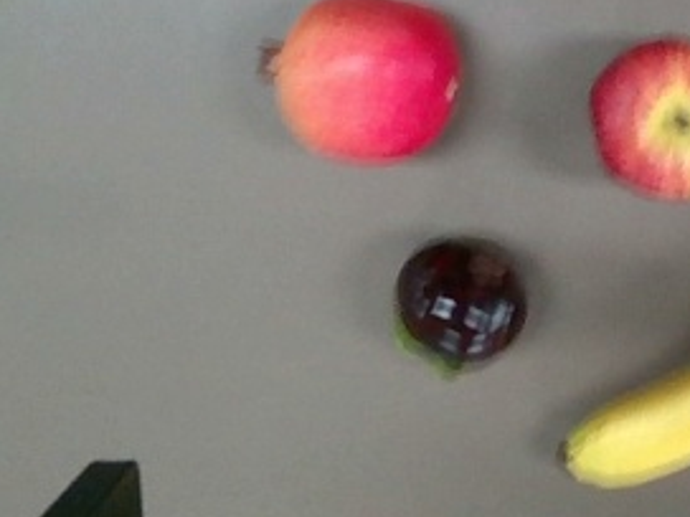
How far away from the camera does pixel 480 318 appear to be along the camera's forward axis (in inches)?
17.19

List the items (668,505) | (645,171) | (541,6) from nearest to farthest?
(645,171) < (541,6) < (668,505)

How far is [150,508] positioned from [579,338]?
0.792 feet

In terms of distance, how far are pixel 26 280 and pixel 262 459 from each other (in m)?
0.150

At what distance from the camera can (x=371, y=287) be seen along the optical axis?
19.56 inches

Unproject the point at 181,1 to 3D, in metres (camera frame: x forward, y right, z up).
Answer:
(0.478, -0.078, 0.124)

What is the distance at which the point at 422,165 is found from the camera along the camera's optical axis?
0.477m

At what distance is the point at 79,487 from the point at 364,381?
0.362 m

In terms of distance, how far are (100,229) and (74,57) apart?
0.283 ft

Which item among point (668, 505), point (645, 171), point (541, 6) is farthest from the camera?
point (668, 505)

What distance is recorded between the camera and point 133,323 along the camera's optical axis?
524 mm

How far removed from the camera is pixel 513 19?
45.1 cm

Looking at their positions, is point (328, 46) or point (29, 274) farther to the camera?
point (29, 274)

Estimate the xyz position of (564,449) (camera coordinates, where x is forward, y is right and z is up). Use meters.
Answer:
(0.477, 0.106, -0.092)

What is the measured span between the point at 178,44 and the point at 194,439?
202 millimetres

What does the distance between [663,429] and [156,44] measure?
11.91 inches

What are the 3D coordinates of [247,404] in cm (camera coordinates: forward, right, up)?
(52.4, -4.8, -7.3)

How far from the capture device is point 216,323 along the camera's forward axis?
0.516 metres

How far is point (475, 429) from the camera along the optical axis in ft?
1.660

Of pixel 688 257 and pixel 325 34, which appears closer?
pixel 325 34

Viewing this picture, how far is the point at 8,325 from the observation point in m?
0.537

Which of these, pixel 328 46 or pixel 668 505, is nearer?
pixel 328 46

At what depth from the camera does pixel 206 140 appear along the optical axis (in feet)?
1.617
